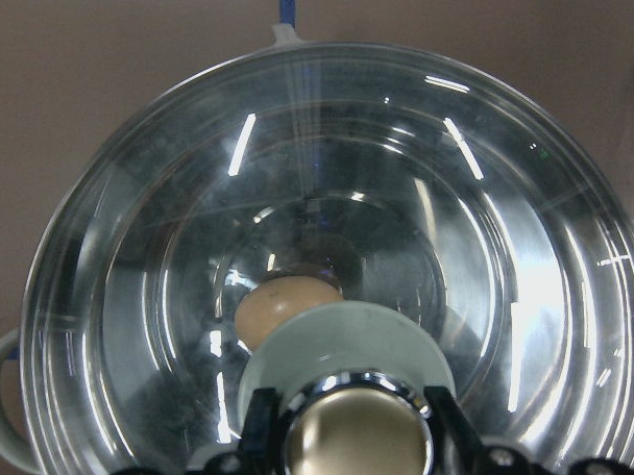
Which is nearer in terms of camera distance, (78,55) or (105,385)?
(105,385)

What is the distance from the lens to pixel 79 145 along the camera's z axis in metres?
0.31

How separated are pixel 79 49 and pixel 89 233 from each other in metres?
0.17

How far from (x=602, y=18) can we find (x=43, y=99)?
0.35 metres

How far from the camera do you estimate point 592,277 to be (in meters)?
0.20

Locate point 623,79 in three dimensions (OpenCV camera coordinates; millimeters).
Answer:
(193, -100, 301)

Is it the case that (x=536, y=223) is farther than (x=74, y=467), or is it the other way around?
(x=536, y=223)

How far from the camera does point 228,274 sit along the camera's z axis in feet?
0.88

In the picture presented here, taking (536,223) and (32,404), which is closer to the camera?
(32,404)

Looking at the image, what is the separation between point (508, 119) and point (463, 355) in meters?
0.13

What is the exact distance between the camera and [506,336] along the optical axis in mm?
241

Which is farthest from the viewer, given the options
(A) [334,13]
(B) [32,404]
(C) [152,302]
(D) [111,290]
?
(A) [334,13]

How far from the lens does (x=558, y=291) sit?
21.6cm

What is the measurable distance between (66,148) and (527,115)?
0.27 m

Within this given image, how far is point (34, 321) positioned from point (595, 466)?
0.18m

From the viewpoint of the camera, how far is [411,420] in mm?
131

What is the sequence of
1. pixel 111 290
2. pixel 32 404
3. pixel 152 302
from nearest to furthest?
1. pixel 32 404
2. pixel 111 290
3. pixel 152 302

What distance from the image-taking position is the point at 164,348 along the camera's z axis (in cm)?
23.8

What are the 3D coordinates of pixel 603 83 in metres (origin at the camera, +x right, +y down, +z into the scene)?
(0.180, -0.097, 0.302)

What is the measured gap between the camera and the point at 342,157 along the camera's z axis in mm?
247

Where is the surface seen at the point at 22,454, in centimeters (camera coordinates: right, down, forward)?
(-12.5, 9.2, 20.3)

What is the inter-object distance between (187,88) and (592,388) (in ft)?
0.68

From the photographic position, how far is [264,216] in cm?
26.7
